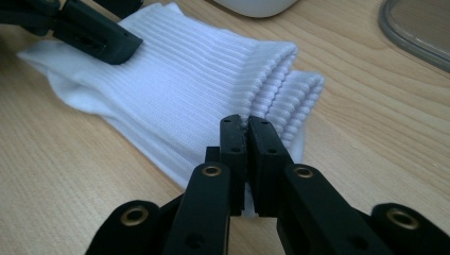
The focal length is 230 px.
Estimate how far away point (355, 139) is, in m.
0.129
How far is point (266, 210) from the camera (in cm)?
7.9
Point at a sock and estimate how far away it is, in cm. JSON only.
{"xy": [180, 84], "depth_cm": 12.4}
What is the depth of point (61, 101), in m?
0.138
